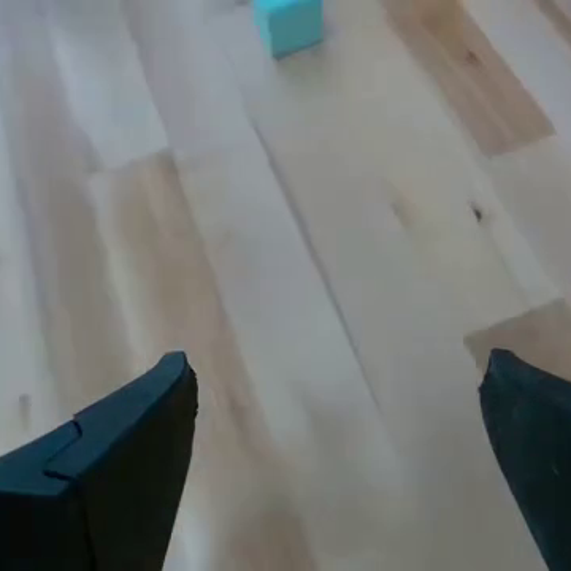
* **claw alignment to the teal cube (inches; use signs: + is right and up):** [-0.6, 3.7]
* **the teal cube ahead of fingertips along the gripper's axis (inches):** 7.8
